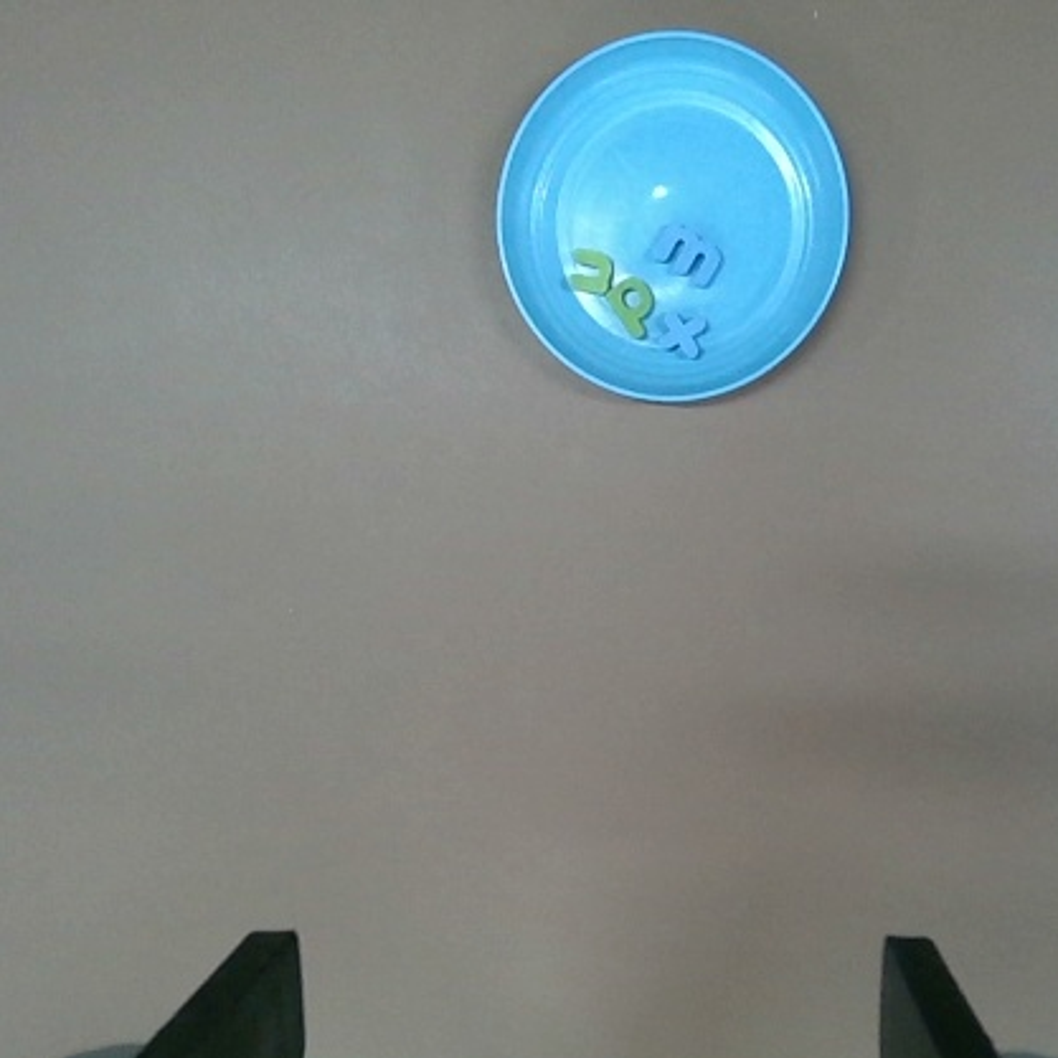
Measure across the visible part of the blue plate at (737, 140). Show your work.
True size ≈ 20.1 cm
Opposite edges: (496, 216), (851, 216)
Apparent size = 851 − 496 = 355 px
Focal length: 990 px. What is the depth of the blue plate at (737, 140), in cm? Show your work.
Depth = focal length × true size ÷ apparent size = 990 × 20.1 ÷ 355 = 56.1 cm
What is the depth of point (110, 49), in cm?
56.4
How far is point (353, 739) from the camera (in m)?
0.641
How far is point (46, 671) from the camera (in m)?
0.637
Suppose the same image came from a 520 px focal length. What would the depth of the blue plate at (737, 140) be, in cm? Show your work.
Depth = focal length × true size ÷ apparent size = 520 × 20.1 ÷ 355 = 29.4 cm
